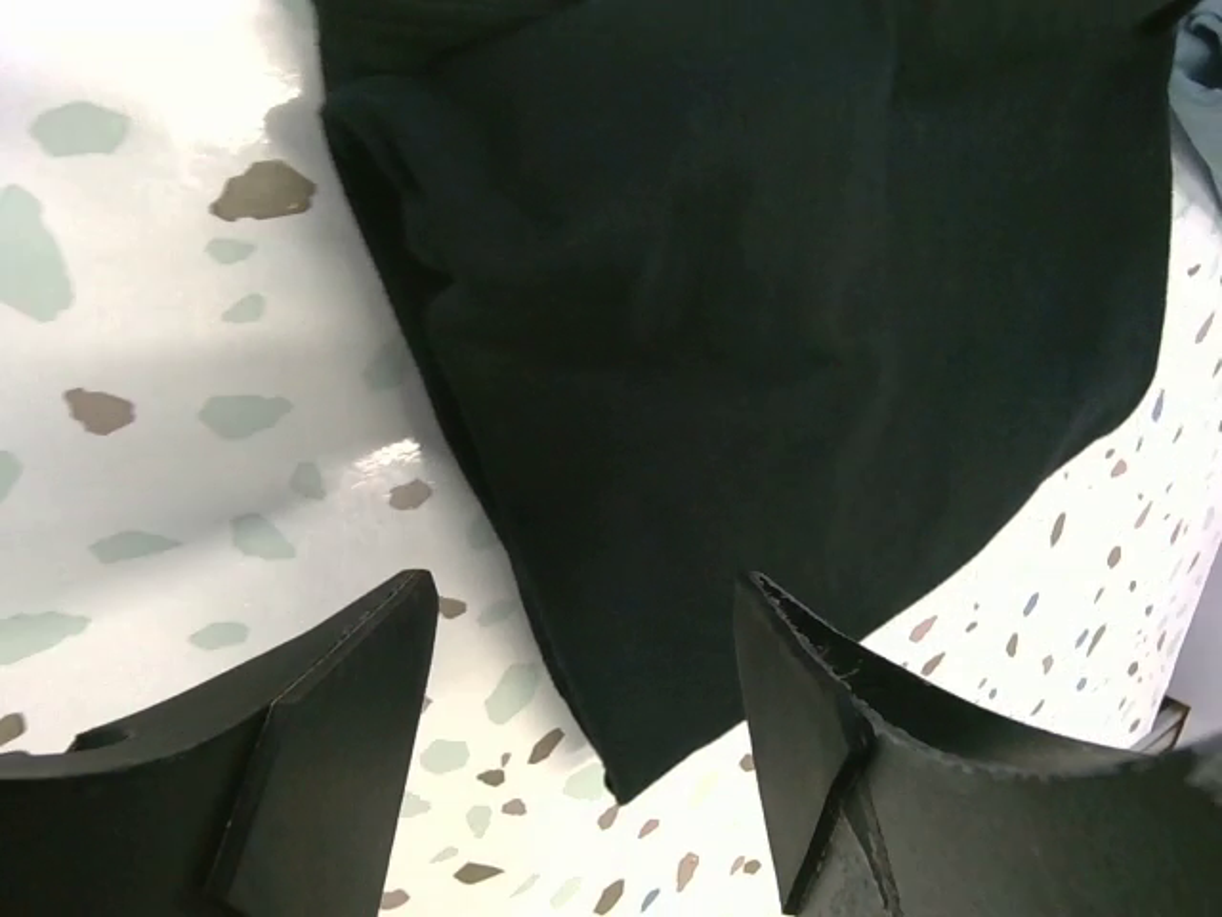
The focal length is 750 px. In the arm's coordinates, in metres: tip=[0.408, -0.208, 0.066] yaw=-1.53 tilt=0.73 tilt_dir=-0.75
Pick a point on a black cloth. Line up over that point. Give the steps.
Black cloth: pixel (770, 285)
Spot straight below the gripper: (498, 516)
Offset right in the picture ≈ 0.073 m
Offset up in the picture ≈ 0.051 m
Picture right, in the arm's axes = (cos(yaw), sin(yaw)) = (cos(-1.53), sin(-1.53)) = (0.041, -0.999)
Picture up, in the arm's axes = (-sin(yaw), cos(yaw)) = (0.999, 0.041)
Move = offset right × picture right + offset up × picture up = 0.073 × (0.041, -0.999) + 0.051 × (0.999, 0.041) = (0.054, -0.071) m
New position = tip + move = (0.408, -0.208) + (0.054, -0.071) = (0.462, -0.279) m
Length of the move = √(0.054² + (-0.071)²) = 0.089 m
Already lined up (within 0.02 m)? 0.089 ≥ 0.02, so no
